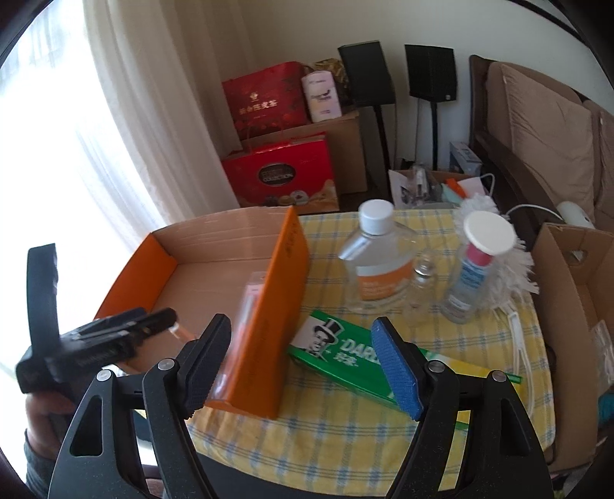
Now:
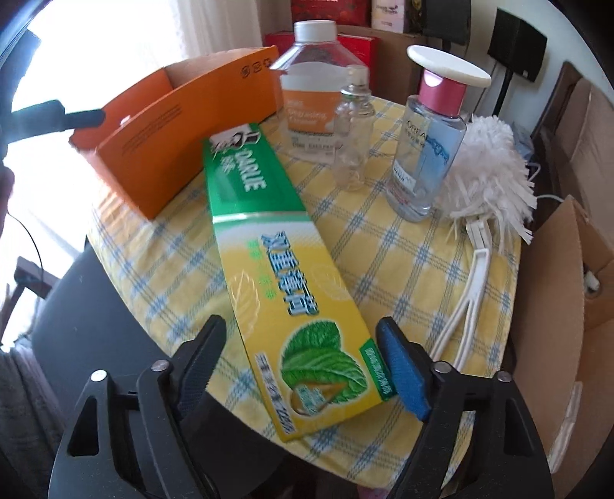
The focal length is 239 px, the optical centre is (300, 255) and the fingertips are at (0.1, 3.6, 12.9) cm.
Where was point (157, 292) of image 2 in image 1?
[334, 468]
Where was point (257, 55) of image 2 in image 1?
[288, 227]
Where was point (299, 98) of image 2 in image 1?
[374, 280]
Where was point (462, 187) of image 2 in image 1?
[493, 289]
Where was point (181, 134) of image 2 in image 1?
[274, 342]
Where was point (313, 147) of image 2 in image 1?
[383, 305]
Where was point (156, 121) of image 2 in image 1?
[257, 345]
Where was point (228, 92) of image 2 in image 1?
[288, 280]
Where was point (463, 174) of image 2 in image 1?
[491, 279]
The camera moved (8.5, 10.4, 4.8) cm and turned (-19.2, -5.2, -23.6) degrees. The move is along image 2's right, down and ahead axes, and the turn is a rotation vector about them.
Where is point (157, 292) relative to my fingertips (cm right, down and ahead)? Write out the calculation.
Match in image 1: (334, 468)
Lens distortion: significant, but it mostly cancels in the depth
Corrected for the turn = (334, 468) rotated by (19.2, 5.2, 23.6) degrees = (290, 356)
Disparity in x = 290 − 157 = 133 px
Pixels from centre = 290 − 300 = -10 px
Depth = (focal length × move right − pixels from centre × move ahead) / disparity = (239 × 8.5 − (-10) × 4.8) / 133 = (2031.5 − (-48)) / 133 = 2079.5 / 133 = 15.6 cm
Right of the camera ≈ -10.8 cm
Down from the camera ≈ 2.9 cm
From the fingertips = (right, down, depth) − fingertips = (-10.8, 2.9, 15.6) − (0.1, 3.6, 12.9) = (-10.9, -0.7, 2.7) cm
If I closed now, would that point be between the fingertips? no
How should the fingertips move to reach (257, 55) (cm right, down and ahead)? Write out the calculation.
Match in image 1: (288, 227)
Lens distortion: too large to triangulate
Estimated depth ≈ 17.5 cm
Right of the camera ≈ -4.3 cm
Down from the camera ≈ -20.1 cm
From the fingertips = (right, down, depth) − fingertips = (-4.3, -20.1, 17.5) − (0.1, 3.6, 12.9) = (-4.4, -23.7, 4.6) cm
If I closed now, would that point be between the fingertips? no
